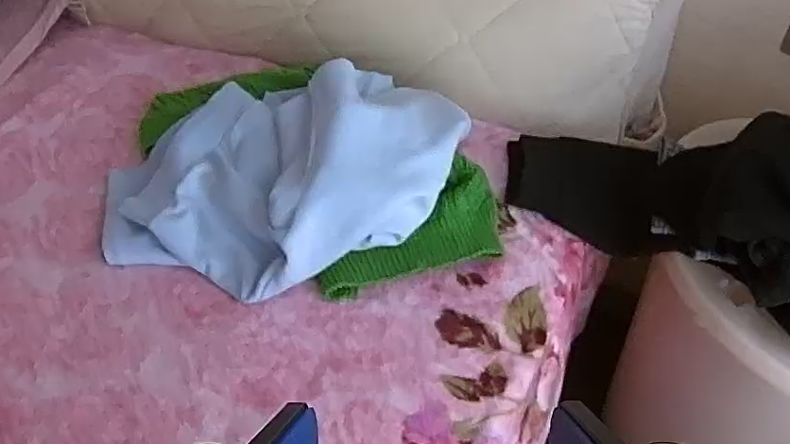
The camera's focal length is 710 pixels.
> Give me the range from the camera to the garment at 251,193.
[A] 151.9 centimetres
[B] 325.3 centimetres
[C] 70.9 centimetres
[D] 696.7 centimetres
C
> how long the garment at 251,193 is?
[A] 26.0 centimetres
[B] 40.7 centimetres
B
